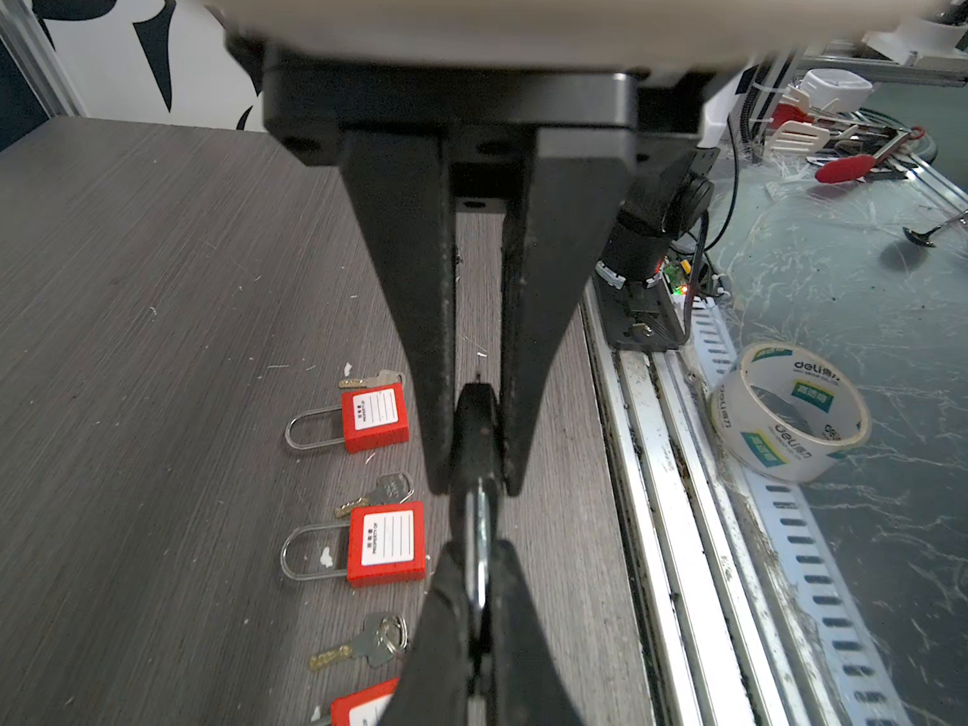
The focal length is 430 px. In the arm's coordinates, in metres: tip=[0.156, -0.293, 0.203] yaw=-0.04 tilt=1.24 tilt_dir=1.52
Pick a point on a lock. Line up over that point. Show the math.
Lock: pixel (475, 421)
Where the gripper would land: (470, 571)
Error right in the image ≈ 0.001 m
Error up in the image ≈ 0.027 m
Image right, in the arm's axes = (cos(yaw), sin(yaw)) = (cos(-0.04), sin(-0.04)) = (0.999, -0.040)
Image up, in the arm's axes = (-sin(yaw), cos(yaw)) = (0.040, 0.999)
Move = error right × image right + error up × image up = 0.001 × (0.999, -0.040) + 0.027 × (0.040, 0.999) = (0.002, 0.027) m
Goal = tip + move = (0.156, -0.293) + (0.002, 0.027) = (0.158, -0.266) m
Distance to move = √(0.002² + 0.027²) = 0.027 m
Lined up already (within 0.02 m)? 0.027 ≥ 0.02, so no
